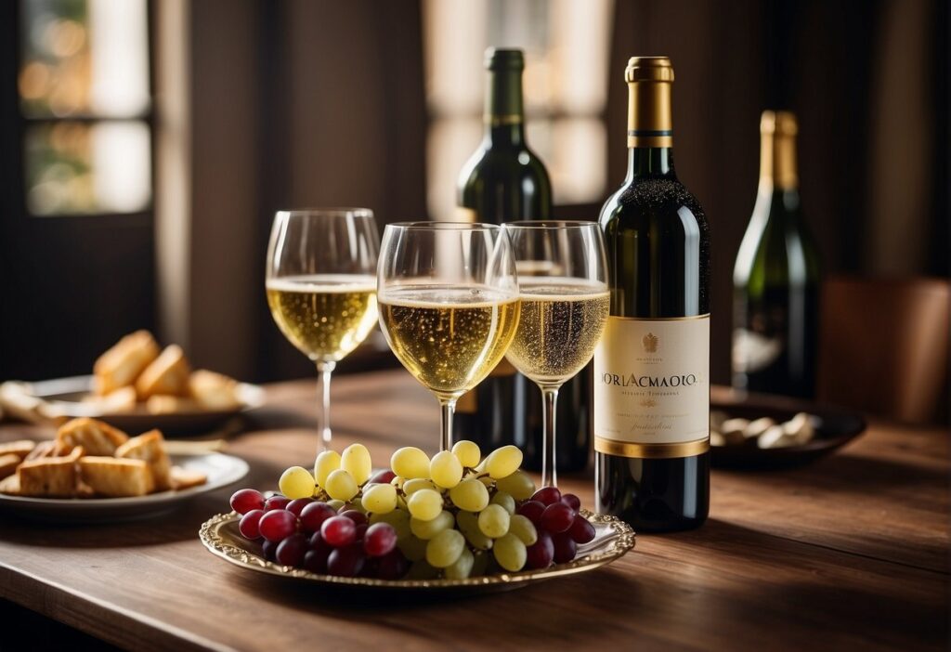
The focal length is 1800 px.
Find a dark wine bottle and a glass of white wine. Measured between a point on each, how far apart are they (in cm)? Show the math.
Dark wine bottle: at (655, 327), depth ≈ 114.1 cm
Glass of white wine: at (557, 311), depth ≈ 114.1 cm
Offset across the image ≈ 6.2 cm
Depth offset = 114.1 − 114.1 = 0.0 cm
Total distance = √(offset across the image² + depth offset²) = √(6.2² + 0.0²) = 6.2 cm
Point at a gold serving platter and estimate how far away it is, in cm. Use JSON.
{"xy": [586, 559], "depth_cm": 105.8}
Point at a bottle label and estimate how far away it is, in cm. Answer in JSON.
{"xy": [654, 387], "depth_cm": 113.7}
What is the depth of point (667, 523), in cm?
117.0
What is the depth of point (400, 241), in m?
1.120
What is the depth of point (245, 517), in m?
1.094
